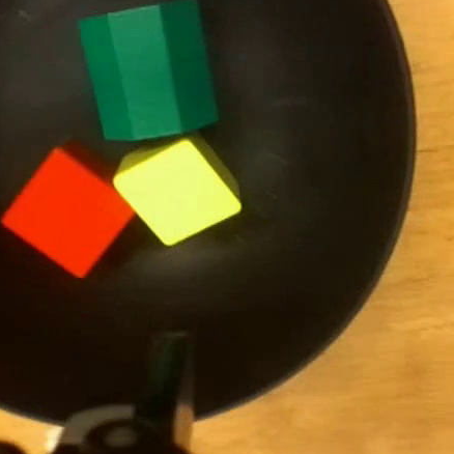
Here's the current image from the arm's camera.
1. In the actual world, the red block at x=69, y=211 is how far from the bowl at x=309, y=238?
Straight line: 8.1 cm.
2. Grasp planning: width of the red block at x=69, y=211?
Around 3.4 cm, I'd say.
